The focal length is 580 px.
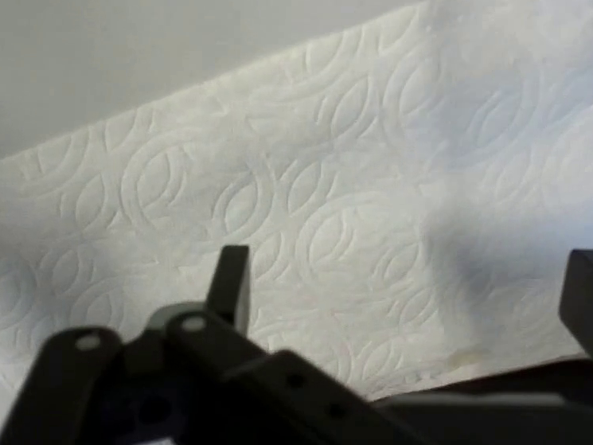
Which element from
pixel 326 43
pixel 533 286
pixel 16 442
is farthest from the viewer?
pixel 533 286

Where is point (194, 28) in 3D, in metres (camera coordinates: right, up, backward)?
(-0.035, 0.067, -0.199)

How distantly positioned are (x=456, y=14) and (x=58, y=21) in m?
0.14

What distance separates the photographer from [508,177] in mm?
236

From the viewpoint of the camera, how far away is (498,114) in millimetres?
221

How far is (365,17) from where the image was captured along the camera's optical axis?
0.658ft

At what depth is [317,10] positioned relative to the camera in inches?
7.81

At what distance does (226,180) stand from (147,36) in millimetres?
61

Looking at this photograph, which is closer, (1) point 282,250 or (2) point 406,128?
(2) point 406,128

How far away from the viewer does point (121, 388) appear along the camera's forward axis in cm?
10.3

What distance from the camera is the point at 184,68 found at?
20.6 centimetres

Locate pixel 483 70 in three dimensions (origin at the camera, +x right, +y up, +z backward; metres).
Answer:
(0.068, 0.056, -0.212)

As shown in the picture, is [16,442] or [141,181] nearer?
[16,442]

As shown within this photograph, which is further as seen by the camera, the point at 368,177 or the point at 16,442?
the point at 368,177

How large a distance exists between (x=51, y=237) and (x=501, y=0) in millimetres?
193

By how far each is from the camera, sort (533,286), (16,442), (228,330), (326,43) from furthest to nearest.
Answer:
(533,286) > (326,43) > (228,330) > (16,442)

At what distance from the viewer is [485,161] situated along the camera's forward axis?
231 mm

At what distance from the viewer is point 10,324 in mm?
259

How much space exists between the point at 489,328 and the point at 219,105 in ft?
0.54

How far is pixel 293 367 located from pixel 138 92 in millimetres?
145

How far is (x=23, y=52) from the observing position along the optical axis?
0.20 m

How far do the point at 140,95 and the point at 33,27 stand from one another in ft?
0.13

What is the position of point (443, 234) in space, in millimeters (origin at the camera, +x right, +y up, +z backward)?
(62, -5, -248)
